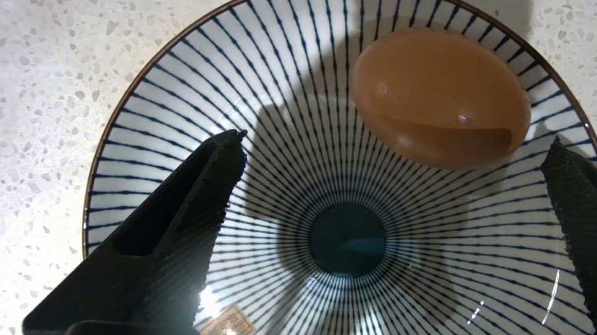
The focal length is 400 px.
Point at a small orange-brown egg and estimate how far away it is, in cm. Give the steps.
Location: (441, 96)
Edge pixels: (353, 70), (527, 128)
Size in the image = sqrt((527 - 353)**2 + (128 - 70)**2) = 183 px
Real size ~ 6.0 cm
Depth = focal length * real size / size in the image = 400 * 6.0 / 183 = 13.1 cm
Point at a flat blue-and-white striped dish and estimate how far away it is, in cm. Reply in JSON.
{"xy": [147, 133], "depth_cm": 13.9}
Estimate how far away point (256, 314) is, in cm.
16.0
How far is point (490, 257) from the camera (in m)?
0.151
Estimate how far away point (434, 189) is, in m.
0.153
